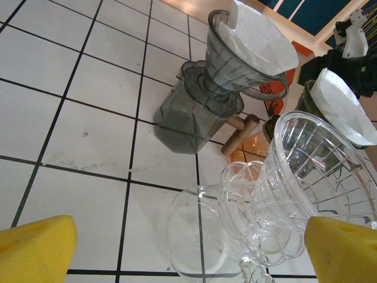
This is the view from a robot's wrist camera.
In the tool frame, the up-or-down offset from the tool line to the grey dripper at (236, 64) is four centimetres up.
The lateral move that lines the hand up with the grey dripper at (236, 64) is four centimetres to the right.
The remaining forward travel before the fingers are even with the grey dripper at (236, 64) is seventeen centimetres.
